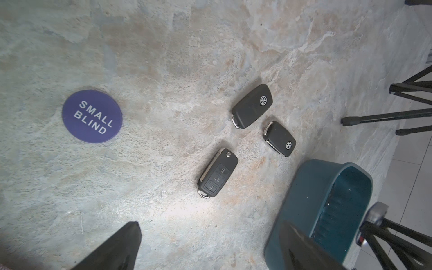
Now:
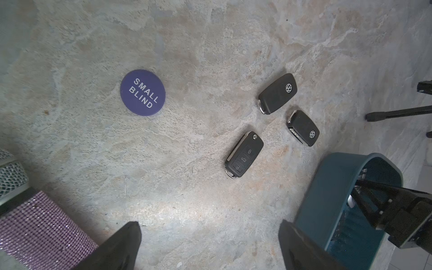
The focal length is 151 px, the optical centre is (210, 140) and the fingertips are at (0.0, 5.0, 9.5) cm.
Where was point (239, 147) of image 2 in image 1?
[212, 165]
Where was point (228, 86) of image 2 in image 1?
[198, 101]
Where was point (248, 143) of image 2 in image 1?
[221, 162]
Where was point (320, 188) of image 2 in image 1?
[297, 197]
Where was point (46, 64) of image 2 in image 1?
out of view
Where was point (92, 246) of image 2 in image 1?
out of view
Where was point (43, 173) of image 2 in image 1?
out of view
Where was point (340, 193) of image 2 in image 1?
[317, 199]
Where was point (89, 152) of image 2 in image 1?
[30, 191]
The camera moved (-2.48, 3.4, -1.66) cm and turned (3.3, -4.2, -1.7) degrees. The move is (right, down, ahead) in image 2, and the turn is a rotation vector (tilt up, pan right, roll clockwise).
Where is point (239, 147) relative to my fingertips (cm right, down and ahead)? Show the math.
Same point in image 1: (212, 165)
Lens distortion: small
Corrected for the turn = (212, 165) rotated by (-3.3, 4.2, 1.7) degrees = (222, 174)
Shift in y = 174 - 147 = 27 px
Pixels from centre = 174 - 140 = 34 px
Depth = (focal length * move down - pixels from centre * move ahead) / shift = (151 * 3.4 - 34 * (-1.66)) / 27 = (513.4 - (-56.44)) / 27 = 569.84 / 27 = 21.1 cm
Right of the camera = (x - centre x) * depth / focal length = (239 - 210) * 21.1 / 151 = 4.1 cm
Down from the camera = (y - centre y) * depth / focal length = (147 - 140) * 21.1 / 151 = 1.0 cm
From the fingertips = (right, down, depth) - fingertips = (4.1, 1.0, 21.1) - (0.0, 5.0, 9.5) = (4.1, -4.0, 11.6) cm
Is that point where the fingertips would close? no
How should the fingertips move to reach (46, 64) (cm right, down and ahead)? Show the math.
Same point in image 1: out of view, so can't triangulate
Depth: about 14.0 cm
Right of the camera: about -15.2 cm
Down from the camera: about -6.7 cm
From the fingertips = (right, down, depth) - fingertips = (-15.2, -6.7, 14.0) - (0.0, 5.0, 9.5) = (-15.2, -11.7, 4.5) cm
Is that point where the fingertips would close? no
